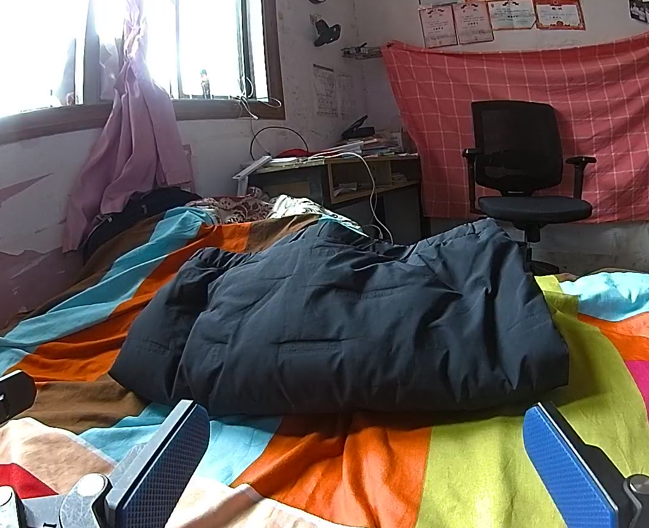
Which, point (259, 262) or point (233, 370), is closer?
point (233, 370)

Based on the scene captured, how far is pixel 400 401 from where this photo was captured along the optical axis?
313mm

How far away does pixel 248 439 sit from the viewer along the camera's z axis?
34.9 cm

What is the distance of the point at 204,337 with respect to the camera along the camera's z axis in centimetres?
40.1

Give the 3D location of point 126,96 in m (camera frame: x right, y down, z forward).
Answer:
(-0.566, -0.475, 0.890)

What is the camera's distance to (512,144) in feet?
5.15

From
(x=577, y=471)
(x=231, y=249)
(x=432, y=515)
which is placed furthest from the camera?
(x=231, y=249)

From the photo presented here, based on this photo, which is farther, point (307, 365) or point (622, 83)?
point (622, 83)

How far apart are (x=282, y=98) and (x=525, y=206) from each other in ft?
3.68

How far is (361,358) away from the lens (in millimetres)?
323

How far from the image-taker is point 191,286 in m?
0.48

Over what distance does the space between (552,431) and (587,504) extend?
0.087 feet

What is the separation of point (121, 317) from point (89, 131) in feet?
1.99

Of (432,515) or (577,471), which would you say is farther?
(432,515)

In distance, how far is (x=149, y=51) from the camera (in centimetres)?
107.0

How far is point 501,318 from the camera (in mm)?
333

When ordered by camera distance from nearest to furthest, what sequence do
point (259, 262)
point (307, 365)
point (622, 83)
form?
1. point (307, 365)
2. point (259, 262)
3. point (622, 83)

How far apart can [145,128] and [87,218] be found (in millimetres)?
287

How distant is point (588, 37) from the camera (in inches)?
51.98

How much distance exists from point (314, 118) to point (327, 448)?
5.518 feet

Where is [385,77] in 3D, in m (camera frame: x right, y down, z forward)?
(0.319, -1.074, 1.966)

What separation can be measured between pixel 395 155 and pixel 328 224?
138.3 cm

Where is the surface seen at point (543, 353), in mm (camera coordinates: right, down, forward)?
(189, 76, 283)
